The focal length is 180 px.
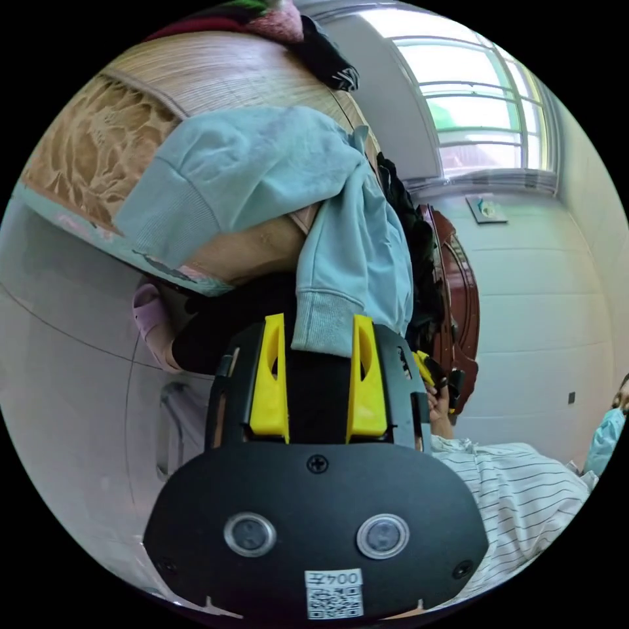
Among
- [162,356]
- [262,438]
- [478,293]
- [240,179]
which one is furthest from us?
[478,293]

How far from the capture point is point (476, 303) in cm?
128.4

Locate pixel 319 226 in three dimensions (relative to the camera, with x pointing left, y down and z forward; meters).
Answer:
(-0.001, -0.125, 0.226)

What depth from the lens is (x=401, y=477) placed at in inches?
1.58

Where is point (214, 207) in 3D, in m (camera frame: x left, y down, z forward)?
(0.091, -0.099, 0.127)

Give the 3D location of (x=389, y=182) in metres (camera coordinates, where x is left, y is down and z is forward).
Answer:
(-0.374, -0.730, 0.764)

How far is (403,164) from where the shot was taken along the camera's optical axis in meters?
1.60

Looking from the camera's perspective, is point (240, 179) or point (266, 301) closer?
point (240, 179)

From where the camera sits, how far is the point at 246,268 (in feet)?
0.82

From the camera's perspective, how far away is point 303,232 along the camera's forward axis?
0.748 feet

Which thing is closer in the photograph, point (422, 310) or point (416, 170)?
point (422, 310)

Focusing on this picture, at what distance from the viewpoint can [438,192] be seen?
1775 millimetres

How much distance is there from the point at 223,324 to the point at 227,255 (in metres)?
0.12

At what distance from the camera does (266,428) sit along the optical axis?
6.0 centimetres

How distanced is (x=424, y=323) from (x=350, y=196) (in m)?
0.81

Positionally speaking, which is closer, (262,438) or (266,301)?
(262,438)

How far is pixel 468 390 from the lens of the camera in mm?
1108

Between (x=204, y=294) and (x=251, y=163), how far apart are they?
0.28 metres

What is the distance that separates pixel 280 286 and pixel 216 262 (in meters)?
0.10

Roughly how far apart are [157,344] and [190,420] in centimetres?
25.4

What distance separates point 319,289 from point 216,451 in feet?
0.55

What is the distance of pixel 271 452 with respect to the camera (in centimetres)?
4.8

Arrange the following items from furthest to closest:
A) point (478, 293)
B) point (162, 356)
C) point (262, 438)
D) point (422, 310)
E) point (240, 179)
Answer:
1. point (478, 293)
2. point (422, 310)
3. point (162, 356)
4. point (240, 179)
5. point (262, 438)
